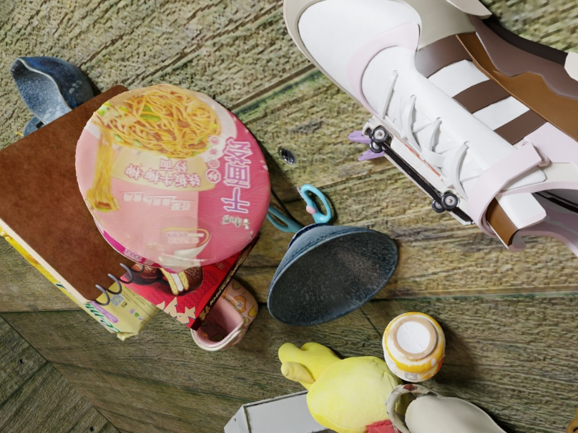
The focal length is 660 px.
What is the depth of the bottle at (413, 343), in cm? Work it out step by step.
Opposite edges: (413, 311), (413, 382)
Actual size ≈ 7.4 cm
Size in pixels = 382 - 311 = 71 px
Depth = focal length × actual size / size in pixels = 660 × 7.4 / 71 = 68.8 cm
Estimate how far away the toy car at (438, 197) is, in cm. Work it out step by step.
Opposite edges: (364, 128), (469, 223)
Actual size ≈ 10.8 cm
Size in pixels = √((469 - 364)² + (223 - 128)²) = 142 px
Depth = focal length × actual size / size in pixels = 660 × 10.8 / 142 = 50.2 cm
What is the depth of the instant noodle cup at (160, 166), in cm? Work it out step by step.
Opposite edges: (76, 175), (268, 175)
Actual size ≈ 18.4 cm
Size in pixels = 268 - 76 = 192 px
Depth = focal length × actual size / size in pixels = 660 × 18.4 / 192 = 63.2 cm
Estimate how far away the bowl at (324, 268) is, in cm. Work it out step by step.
Opposite edges: (274, 274), (393, 274)
Actual size ≈ 11.6 cm
Size in pixels = 393 - 274 = 119 px
Depth = focal length × actual size / size in pixels = 660 × 11.6 / 119 = 64.3 cm
